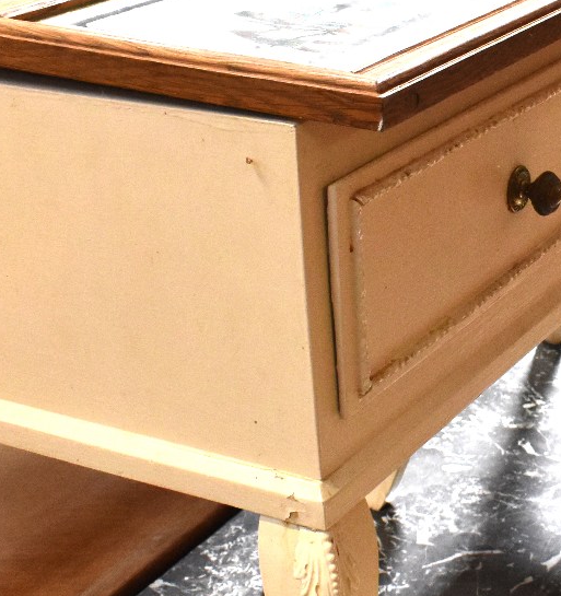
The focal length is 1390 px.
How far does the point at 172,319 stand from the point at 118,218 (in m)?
0.07

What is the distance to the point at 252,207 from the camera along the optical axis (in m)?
0.79

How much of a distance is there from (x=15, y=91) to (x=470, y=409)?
121 cm

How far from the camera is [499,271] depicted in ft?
3.23

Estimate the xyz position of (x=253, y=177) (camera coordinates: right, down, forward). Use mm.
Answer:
(-15, -67, 780)

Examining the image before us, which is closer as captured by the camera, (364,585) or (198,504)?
(364,585)

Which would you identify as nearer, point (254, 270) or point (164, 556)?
point (254, 270)

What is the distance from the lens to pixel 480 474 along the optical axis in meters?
1.78

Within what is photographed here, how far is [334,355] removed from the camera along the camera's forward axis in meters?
0.83

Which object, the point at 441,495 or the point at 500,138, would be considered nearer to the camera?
the point at 500,138

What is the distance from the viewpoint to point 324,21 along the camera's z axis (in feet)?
2.82

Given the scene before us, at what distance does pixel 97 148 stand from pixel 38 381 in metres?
0.19

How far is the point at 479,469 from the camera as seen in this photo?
5.89 ft

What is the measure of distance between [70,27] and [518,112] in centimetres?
32

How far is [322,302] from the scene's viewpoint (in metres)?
0.81

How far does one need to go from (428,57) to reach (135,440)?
0.32 meters

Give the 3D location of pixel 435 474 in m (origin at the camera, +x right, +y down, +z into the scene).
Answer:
(0.20, 0.23, 1.79)

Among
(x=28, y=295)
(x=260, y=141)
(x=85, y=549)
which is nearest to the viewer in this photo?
(x=260, y=141)

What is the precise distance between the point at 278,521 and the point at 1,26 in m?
0.34

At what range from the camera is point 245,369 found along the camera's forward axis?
0.84 m

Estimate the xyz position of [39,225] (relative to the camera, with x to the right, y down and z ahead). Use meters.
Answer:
(-0.15, -0.05, 0.89)

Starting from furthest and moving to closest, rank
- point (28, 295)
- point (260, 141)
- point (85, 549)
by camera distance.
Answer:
1. point (85, 549)
2. point (28, 295)
3. point (260, 141)

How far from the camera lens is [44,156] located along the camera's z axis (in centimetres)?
87
